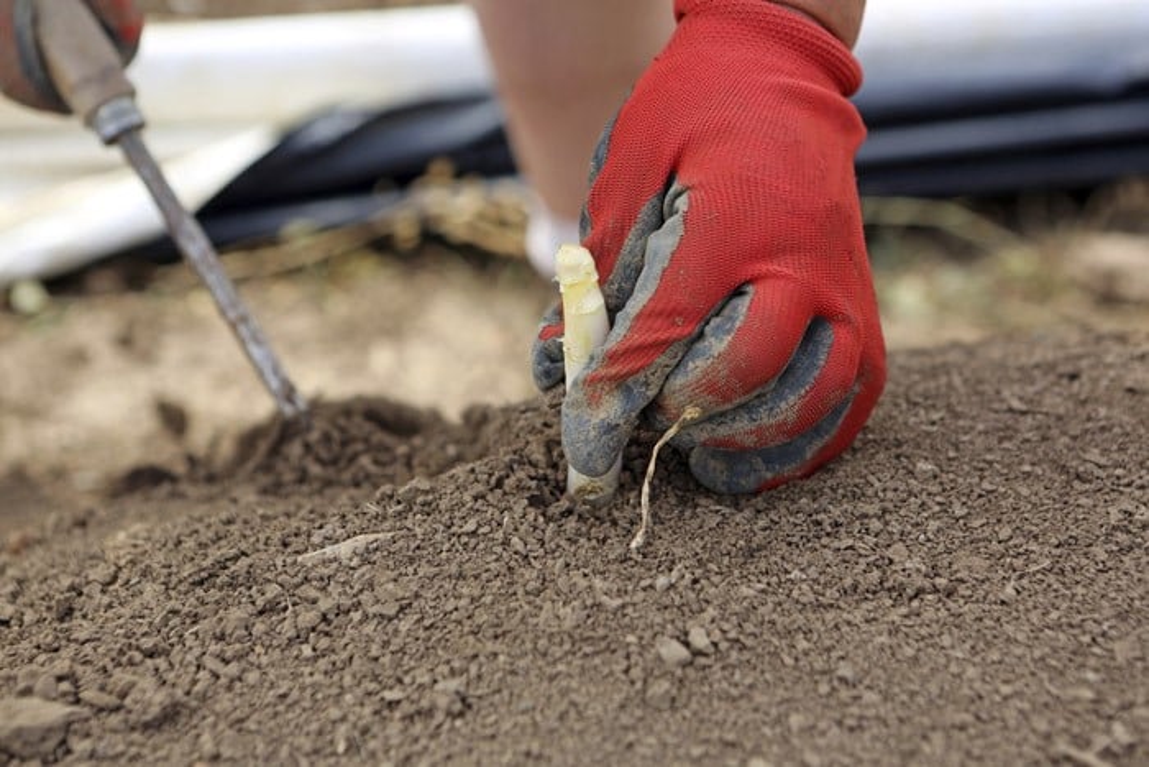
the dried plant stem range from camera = 23.1 in
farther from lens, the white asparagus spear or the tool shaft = The tool shaft
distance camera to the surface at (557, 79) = 35.7 in
